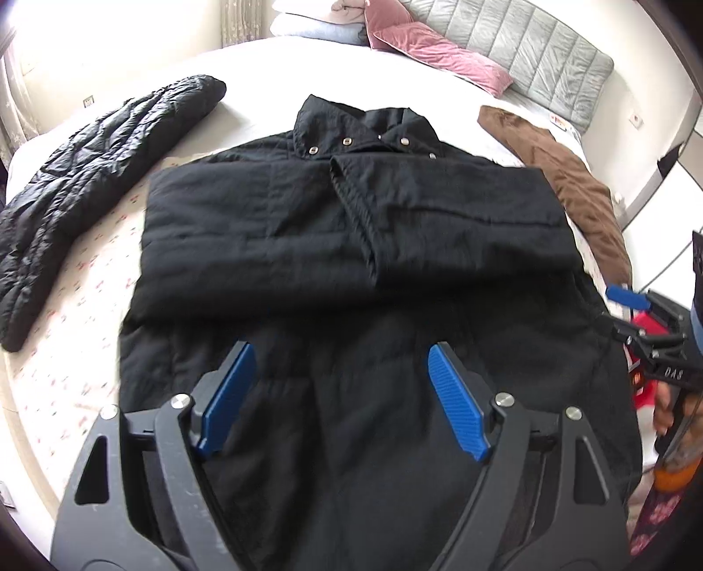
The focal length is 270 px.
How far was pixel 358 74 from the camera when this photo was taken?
683 mm

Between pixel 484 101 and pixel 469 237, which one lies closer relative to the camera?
pixel 469 237

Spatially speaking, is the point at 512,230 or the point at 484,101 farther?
the point at 484,101

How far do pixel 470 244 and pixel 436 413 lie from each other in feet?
0.516

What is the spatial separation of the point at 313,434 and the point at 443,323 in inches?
5.85

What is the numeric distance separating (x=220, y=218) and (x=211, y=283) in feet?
0.241

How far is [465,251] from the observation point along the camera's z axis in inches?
9.40

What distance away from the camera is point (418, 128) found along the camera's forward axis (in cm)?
37.8

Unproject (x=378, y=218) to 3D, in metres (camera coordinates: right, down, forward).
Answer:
(0.033, -0.053, 0.238)

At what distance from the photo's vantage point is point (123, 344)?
158mm

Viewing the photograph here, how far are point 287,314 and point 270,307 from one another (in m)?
0.016

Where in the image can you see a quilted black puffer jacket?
[97, 176]

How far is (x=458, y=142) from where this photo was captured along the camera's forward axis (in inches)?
19.38

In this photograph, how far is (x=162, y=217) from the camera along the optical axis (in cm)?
21.7

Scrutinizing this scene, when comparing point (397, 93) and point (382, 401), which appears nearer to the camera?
point (382, 401)

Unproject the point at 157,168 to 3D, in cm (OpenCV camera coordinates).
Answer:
(-29.5, -17.5, 33.6)

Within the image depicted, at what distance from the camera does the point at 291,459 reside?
0.154 meters

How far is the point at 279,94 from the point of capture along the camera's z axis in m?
0.522
